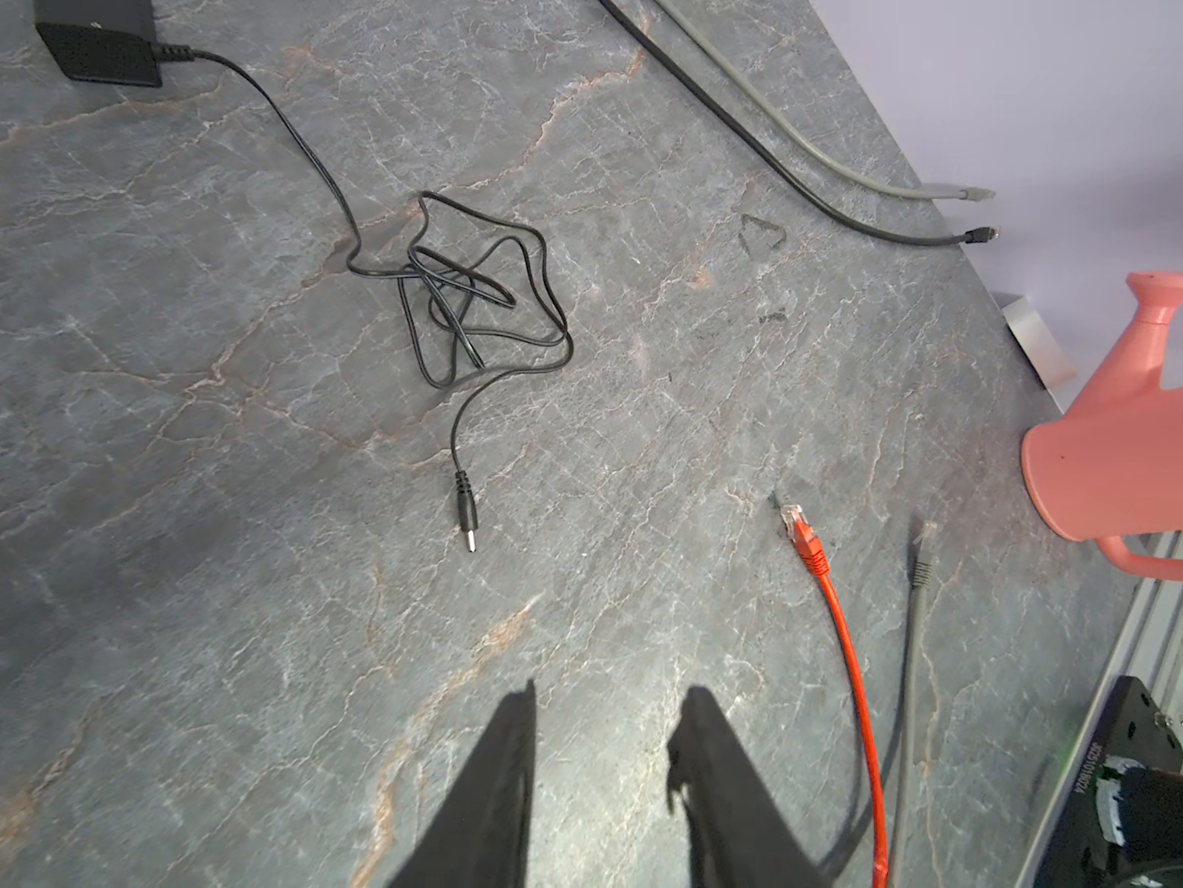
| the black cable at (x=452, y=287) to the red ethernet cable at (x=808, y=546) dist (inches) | 9.7 |
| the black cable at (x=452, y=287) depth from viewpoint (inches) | 10.5 |
